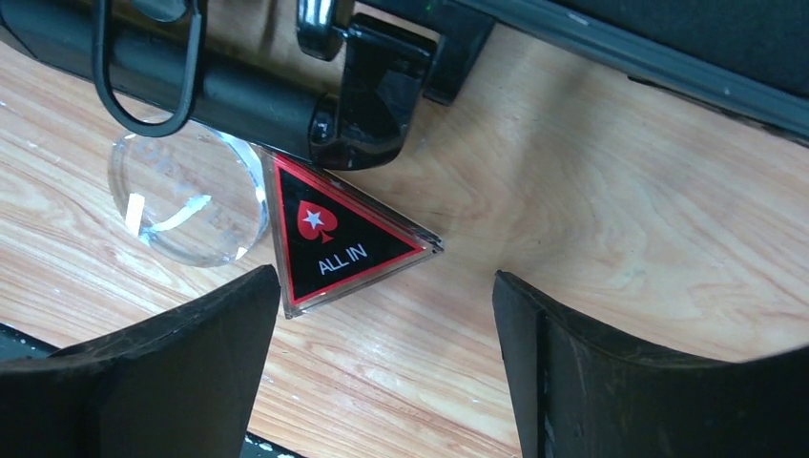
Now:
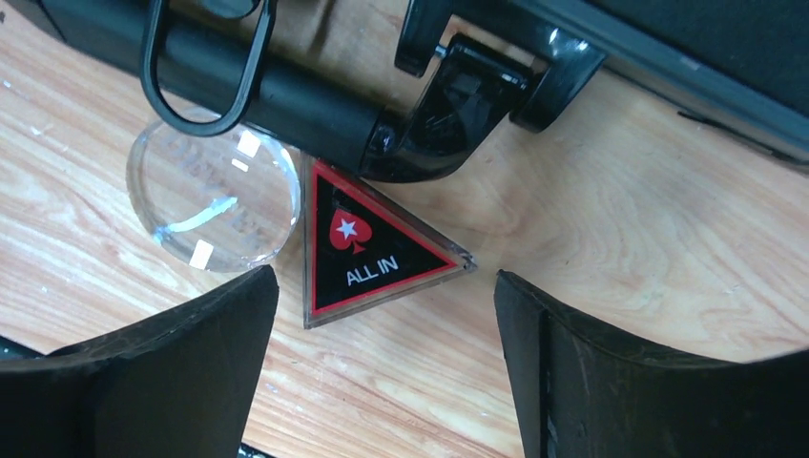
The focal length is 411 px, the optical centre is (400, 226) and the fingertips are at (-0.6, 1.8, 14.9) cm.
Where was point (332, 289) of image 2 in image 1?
[307, 279]
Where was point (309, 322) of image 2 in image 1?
[290, 311]
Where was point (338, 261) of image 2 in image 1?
[308, 251]
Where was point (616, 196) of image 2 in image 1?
[582, 170]
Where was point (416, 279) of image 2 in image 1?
[386, 265]
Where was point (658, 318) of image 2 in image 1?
[644, 296]
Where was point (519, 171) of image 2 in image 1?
[477, 150]
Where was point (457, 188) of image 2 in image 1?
[417, 172]
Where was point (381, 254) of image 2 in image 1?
[349, 242]
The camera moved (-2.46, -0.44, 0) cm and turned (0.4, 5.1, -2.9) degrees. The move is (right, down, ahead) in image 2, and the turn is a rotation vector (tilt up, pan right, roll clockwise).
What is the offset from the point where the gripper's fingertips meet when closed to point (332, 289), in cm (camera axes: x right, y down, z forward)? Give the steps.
Match in image 1: (307, 279)
Lens distortion: small
Without the rotation = (307, 279) rotated by (-0.4, -5.1, 2.9) degrees = (265, 277)
Shift in x = 265 - 332 = -67 px
Pixels from centre = 265 - 400 = -135 px
Depth = (focal length × move right - pixels from centre × move ahead) / shift = (411 × (-2.46) - (-135) × 0) / (-67) = (-1011.06 - 0) / (-67) = -1011.06 / (-67) = 15.1 cm
Right of the camera = (x - centre x) × depth / focal length = (332 - 400) × 15.1 / 411 = -2.5 cm
Down from the camera = (y - centre y) × depth / focal length = (289 - 226) × 15.1 / 411 = 2.3 cm
Offset = (right, down, depth) - fingertips = (-2.5, 2.3, 15.1) - (-0.6, 1.8, 14.9) = (-1.9, 0.5, 0.2) cm
Is that point where the fingertips would close? yes
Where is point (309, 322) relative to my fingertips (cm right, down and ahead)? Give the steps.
Match in image 1: (290, 311)
Lens distortion: small
Without the rotation = (290, 311) rotated by (-0.4, -5.1, 2.9) degrees = (245, 310)
Shift in x = 245 - 309 = -64 px
Pixels from centre = 245 - 400 = -155 px
Depth = (focal length × move right - pixels from centre × move ahead) / shift = (411 × (-2.46) - (-155) × 0) / (-64) = (-1011.06 - 0) / (-64) = -1011.06 / (-64) = 15.8 cm
Right of the camera = (x - centre x) × depth / focal length = (309 - 400) × 15.8 / 411 = -3.5 cm
Down from the camera = (y - centre y) × depth / focal length = (322 - 226) × 15.8 / 411 = 3.7 cm
Offset = (right, down, depth) - fingertips = (-3.5, 3.7, 15.8) - (-0.6, 1.8, 14.9) = (-2.9, 1.9, 0.9) cm
Is that point where the fingertips would close? no
